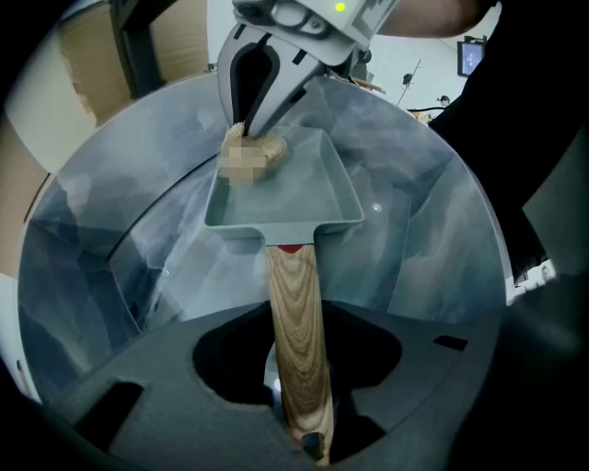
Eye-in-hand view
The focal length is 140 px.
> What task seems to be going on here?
A gripper seems to be putting a light brown item into a pan or taking it out.
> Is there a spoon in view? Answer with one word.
No
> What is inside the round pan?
The pan is actually square rather than round, and a light brown, partly pixelated item is in it.
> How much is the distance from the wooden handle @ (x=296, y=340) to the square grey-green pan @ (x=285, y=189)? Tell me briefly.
They're about 0.170 metres apart.
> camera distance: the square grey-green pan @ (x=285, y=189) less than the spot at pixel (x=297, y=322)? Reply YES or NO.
NO.
